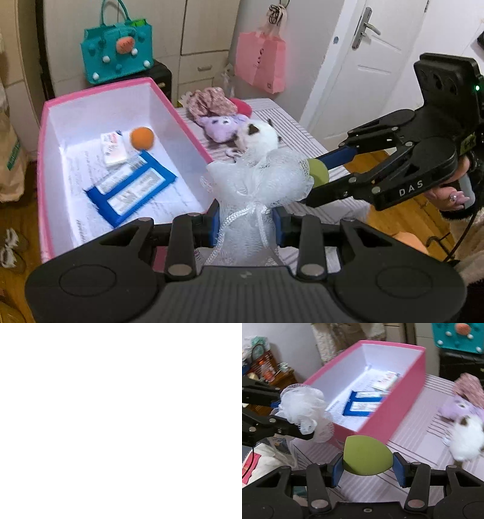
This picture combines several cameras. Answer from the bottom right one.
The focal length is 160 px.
depth reading for the black suitcase near (466, 367) (inches)	28
est. distance point (302, 330) to point (461, 459) (inches)	62
the white plush near (468, 441) or the green egg-shaped sponge near (365, 454) farther away	white plush
lens-to-pink box near (398, 391) distance (inches)	11
